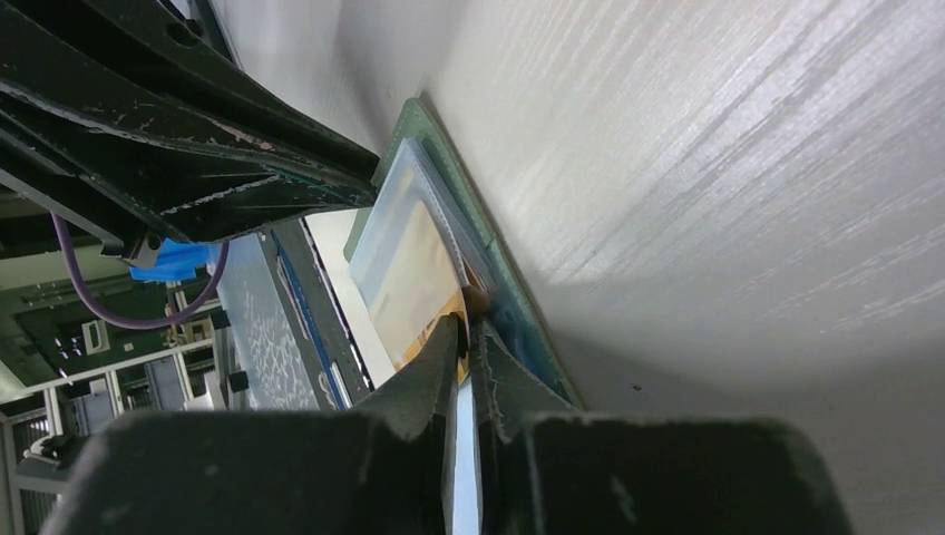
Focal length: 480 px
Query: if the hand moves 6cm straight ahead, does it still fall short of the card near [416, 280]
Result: no
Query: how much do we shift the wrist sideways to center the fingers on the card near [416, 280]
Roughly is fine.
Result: left by 2cm
